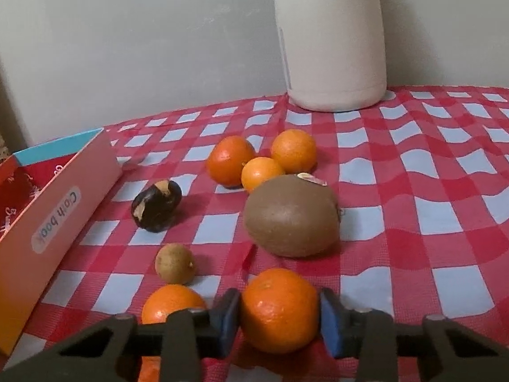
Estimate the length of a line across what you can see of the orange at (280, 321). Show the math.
Physical size ≈ 3.7 cm
Opposite edges: (280, 267), (280, 355)
Apparent size = 355 − 267 = 88 px
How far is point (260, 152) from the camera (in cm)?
31.8
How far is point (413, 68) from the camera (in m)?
0.449
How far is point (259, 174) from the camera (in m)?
0.240
